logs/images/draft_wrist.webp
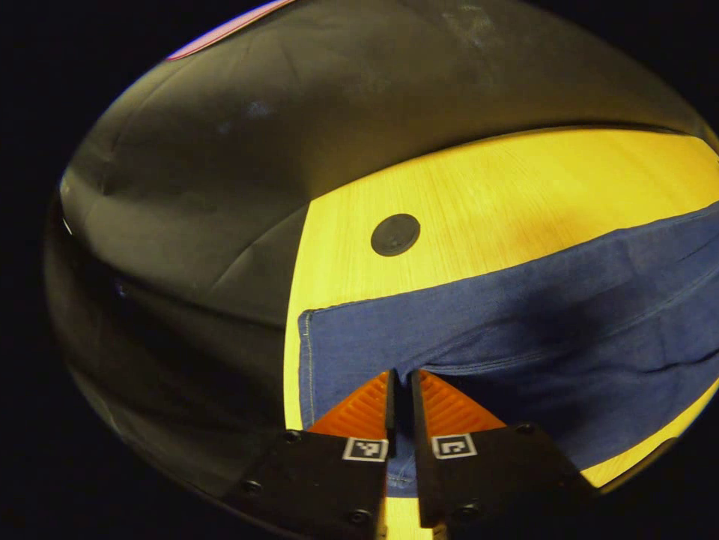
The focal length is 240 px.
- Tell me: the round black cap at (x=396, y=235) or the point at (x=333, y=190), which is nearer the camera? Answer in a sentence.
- Between the point at (x=333, y=190) and the round black cap at (x=396, y=235), the nearer to the camera turns out to be the round black cap at (x=396, y=235).
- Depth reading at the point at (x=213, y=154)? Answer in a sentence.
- Along the camera's viewing axis, the point at (x=213, y=154) is 0.297 meters out.
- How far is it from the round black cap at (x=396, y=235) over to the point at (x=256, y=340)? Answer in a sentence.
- Between the round black cap at (x=396, y=235) and the point at (x=256, y=340), the distance is 0.564 meters.
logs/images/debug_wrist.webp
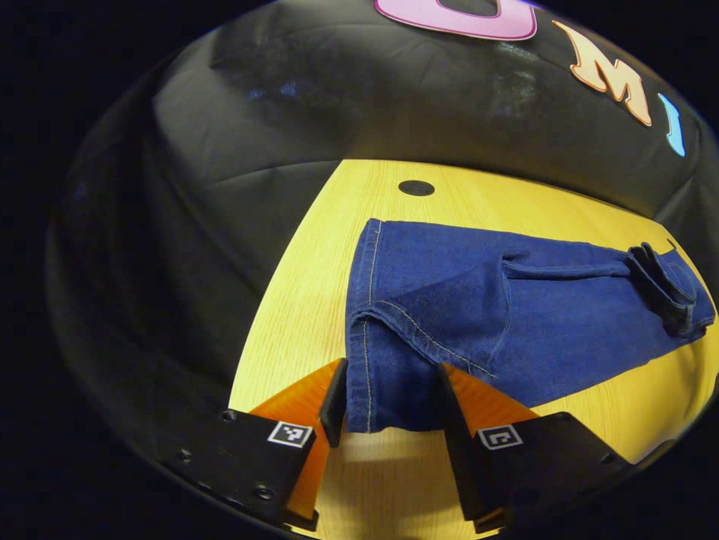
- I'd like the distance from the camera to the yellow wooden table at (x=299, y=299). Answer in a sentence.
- Looking through the camera, the yellow wooden table at (x=299, y=299) is about 0.194 meters away.
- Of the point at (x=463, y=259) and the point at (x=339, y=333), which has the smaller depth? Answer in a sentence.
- Of the point at (x=463, y=259) and the point at (x=339, y=333), the one in front from the camera's view is the point at (x=339, y=333).
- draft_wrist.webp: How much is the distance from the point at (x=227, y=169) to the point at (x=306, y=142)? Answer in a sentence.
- The Euclidean distance from the point at (x=227, y=169) to the point at (x=306, y=142) measures 0.160 meters.
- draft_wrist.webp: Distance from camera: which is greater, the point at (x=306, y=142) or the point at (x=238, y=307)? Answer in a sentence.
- Between the point at (x=306, y=142) and the point at (x=238, y=307), the object deeper in the scene is the point at (x=238, y=307).
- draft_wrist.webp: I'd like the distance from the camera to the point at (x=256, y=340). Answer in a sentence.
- The camera is separated from the point at (x=256, y=340) by 0.617 meters.
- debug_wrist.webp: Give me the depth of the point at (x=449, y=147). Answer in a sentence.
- Along the camera's viewing axis, the point at (x=449, y=147) is 0.364 meters out.
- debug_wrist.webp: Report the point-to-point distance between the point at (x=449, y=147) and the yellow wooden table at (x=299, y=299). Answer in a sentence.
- The estimated distance from the yellow wooden table at (x=299, y=299) to the point at (x=449, y=147) is 0.390 meters.
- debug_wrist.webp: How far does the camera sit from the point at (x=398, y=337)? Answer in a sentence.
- The point at (x=398, y=337) sits 0.150 meters from the camera.
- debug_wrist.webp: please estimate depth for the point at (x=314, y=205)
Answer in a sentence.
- In camera coordinates, the point at (x=314, y=205) has a depth of 0.305 meters.
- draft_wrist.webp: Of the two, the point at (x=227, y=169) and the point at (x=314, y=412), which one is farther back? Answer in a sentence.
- Between the point at (x=227, y=169) and the point at (x=314, y=412), the greater distance from the camera belongs to the point at (x=227, y=169).
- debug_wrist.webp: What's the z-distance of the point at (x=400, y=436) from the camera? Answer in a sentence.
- The range from the camera to the point at (x=400, y=436) is 0.108 meters.
